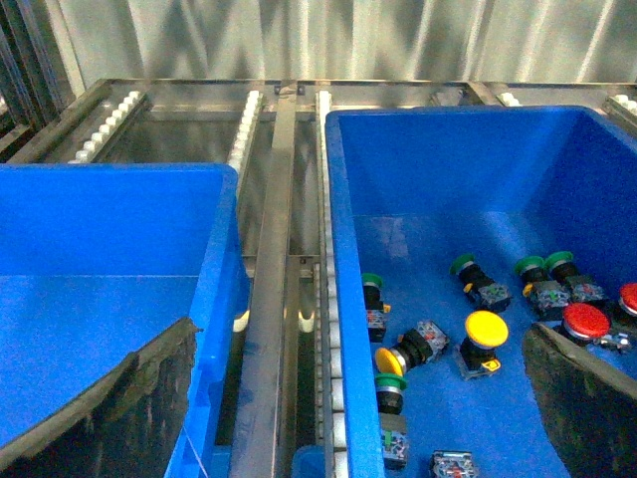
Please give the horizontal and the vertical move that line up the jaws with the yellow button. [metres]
right 0.15, down 0.19
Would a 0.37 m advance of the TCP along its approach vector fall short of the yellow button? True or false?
false
